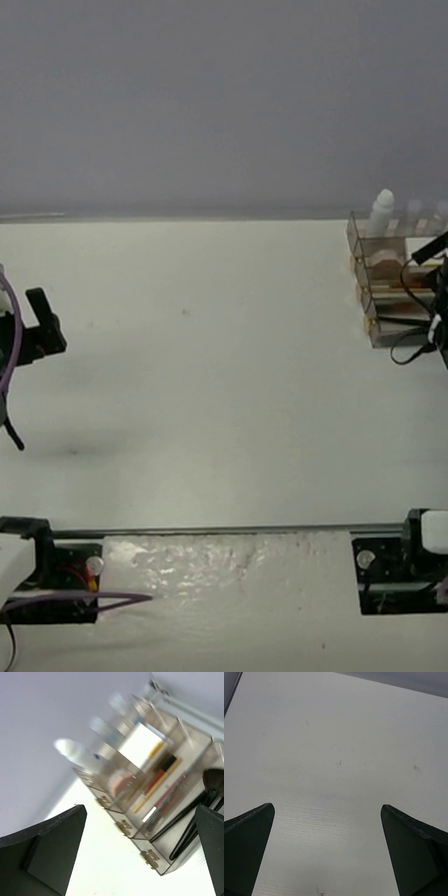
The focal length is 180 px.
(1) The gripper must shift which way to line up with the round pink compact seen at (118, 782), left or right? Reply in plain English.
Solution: The round pink compact seen at (118, 782) lies to the gripper's left.
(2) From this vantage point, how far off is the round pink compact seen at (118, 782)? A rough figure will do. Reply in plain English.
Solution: The round pink compact seen at (118, 782) sits 37 centimeters from the camera.
